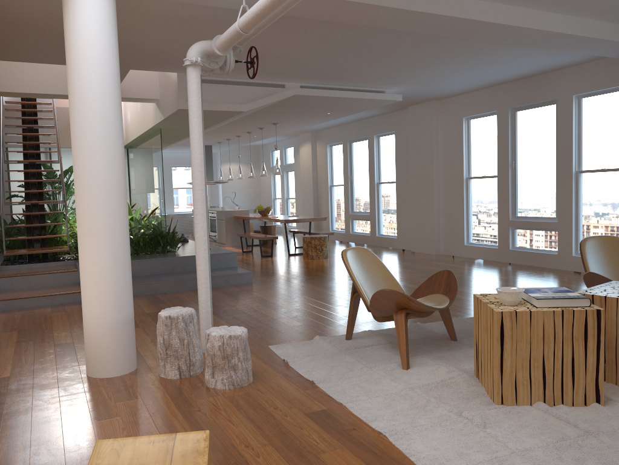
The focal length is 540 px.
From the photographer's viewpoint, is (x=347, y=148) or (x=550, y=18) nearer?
(x=550, y=18)

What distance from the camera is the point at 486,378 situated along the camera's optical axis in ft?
9.95

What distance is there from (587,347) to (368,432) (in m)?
1.23

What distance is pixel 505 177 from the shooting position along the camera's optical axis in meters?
8.18

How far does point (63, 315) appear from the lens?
18.1ft

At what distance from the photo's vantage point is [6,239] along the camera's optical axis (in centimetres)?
735

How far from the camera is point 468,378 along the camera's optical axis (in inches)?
127

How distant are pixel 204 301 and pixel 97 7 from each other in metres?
2.10

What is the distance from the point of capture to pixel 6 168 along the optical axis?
418 inches

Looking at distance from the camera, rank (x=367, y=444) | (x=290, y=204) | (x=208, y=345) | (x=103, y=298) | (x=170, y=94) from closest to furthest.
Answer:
(x=367, y=444) < (x=208, y=345) < (x=103, y=298) < (x=170, y=94) < (x=290, y=204)

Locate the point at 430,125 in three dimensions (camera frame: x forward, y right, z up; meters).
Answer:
(9.46, 2.14, 1.88)

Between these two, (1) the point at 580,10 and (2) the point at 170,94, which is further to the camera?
(2) the point at 170,94

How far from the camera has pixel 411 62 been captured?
21.4 feet

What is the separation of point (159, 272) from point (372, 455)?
5.32 m

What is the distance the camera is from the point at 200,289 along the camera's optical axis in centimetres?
398

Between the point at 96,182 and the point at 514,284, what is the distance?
4893 millimetres

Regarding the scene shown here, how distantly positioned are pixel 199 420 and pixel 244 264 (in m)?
6.27

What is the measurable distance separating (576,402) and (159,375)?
249cm

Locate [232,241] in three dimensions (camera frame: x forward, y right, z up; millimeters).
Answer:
(12363, -1778, -202)

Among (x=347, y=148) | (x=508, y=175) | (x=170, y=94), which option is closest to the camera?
(x=170, y=94)

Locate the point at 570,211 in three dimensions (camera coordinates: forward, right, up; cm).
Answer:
(721, 351, 28)

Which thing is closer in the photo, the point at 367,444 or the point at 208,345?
the point at 367,444

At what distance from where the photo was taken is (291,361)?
369 cm
